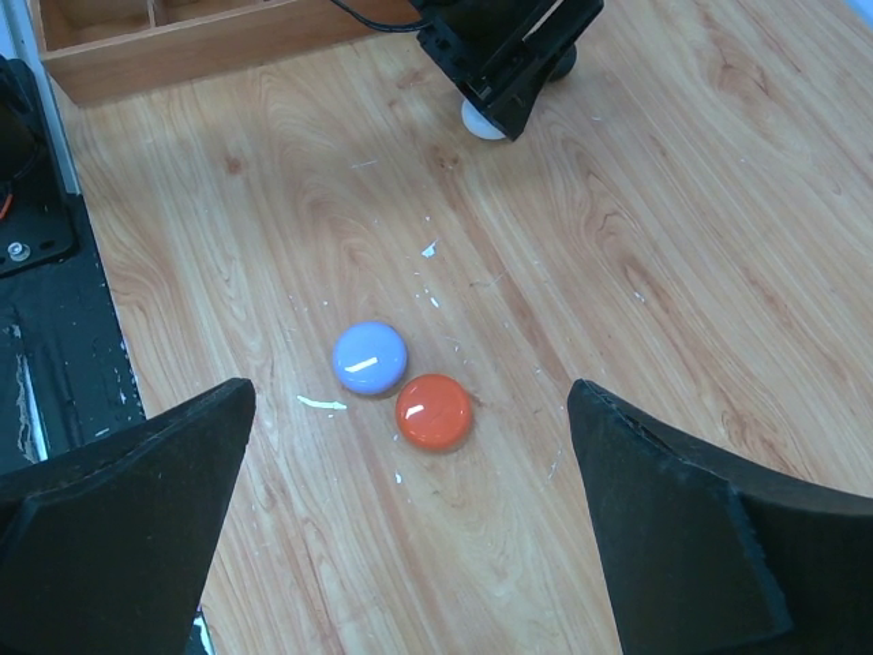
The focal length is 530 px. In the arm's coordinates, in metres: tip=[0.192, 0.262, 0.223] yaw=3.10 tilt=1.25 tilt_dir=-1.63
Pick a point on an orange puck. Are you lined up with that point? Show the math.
Orange puck: pixel (434, 408)
Spot straight below the gripper: (408, 474)
Error right in the picture ≈ 0.016 m
Error up in the picture ≈ 0.039 m
Picture right, in the arm's axes = (cos(yaw), sin(yaw)) = (cos(3.10), sin(3.10)) = (-0.999, 0.042)
Picture up, in the arm's axes = (-sin(yaw), cos(yaw)) = (-0.042, -0.999)
Move = error right × picture right + error up × picture up = 0.016 × (-0.999, 0.042) + 0.039 × (-0.042, -0.999) = (-0.018, -0.038) m
Target = tip + move = (0.192, 0.262) + (-0.018, -0.038) = (0.174, 0.224) m
Length of the move = √((-0.018)² + (-0.038)²) = 0.042 m
Lined up (within 0.02 m)? 0.042 ≥ 0.02, so no
